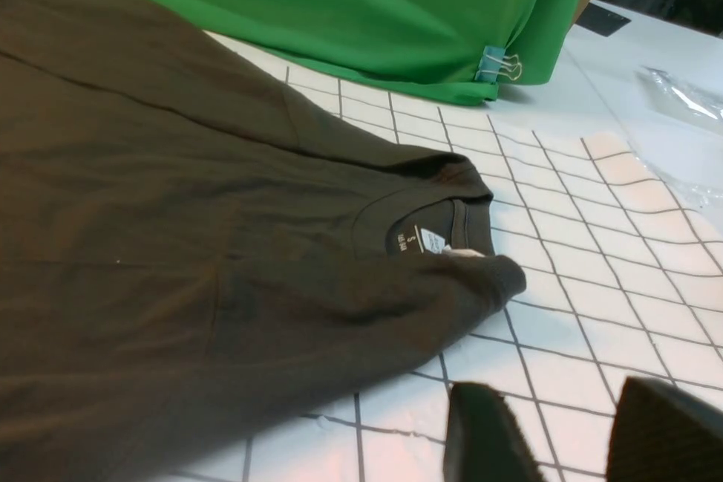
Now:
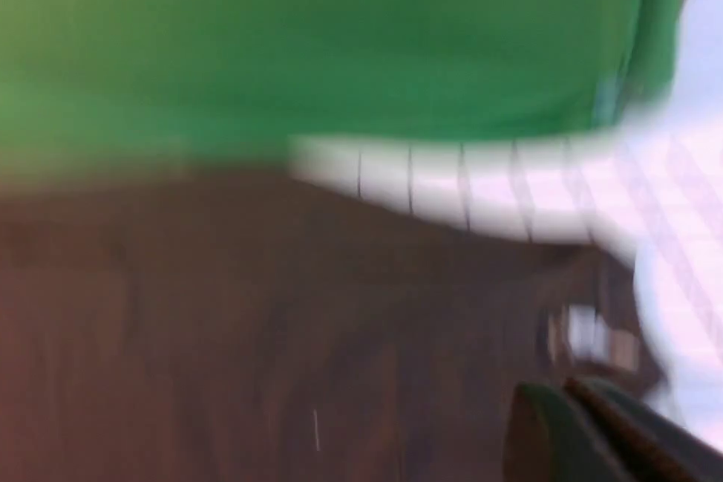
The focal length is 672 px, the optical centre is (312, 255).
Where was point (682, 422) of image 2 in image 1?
[523, 326]
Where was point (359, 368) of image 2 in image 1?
[190, 202]
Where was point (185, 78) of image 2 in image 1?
out of view
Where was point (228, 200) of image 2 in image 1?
[73, 31]
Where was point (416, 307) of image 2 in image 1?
[267, 172]
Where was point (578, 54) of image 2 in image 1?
[473, 15]
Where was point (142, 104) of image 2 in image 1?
out of view
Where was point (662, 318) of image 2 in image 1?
[511, 245]
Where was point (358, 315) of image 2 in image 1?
[201, 161]
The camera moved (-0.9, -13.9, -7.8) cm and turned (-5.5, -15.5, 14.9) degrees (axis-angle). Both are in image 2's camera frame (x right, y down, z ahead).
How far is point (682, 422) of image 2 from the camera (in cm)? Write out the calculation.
In image 1: (523, 326)
Lens distortion: small
Corrected for the turn = (523, 326) rotated by (5.5, 15.5, -14.9) degrees = (749, 177)
Parallax in y = 177 - 422 = -245 px
Pixels from centre = 177 - 255 = -78 px
Depth = (focal length * move down - pixels from centre * move ahead) / parallax = (672 * (-13.9) - (-78) * (-7.8)) / (-245) = (-9340.8 - 608.4) / (-245) = -9949.2 / (-245) = 40.6 cm
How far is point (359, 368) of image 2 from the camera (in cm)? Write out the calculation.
In image 1: (190, 202)
Lens distortion: small
Corrected for the turn = (190, 202) rotated by (5.5, 15.5, -14.9) degrees = (353, 148)
Parallax in y = 148 - 368 = -220 px
Pixels from centre = 148 - 255 = -107 px
Depth = (focal length * move down - pixels from centre * move ahead) / parallax = (672 * (-13.9) - (-107) * (-7.8)) / (-220) = (-9340.8 - 834.6) / (-220) = -10175.4 / (-220) = 46.3 cm
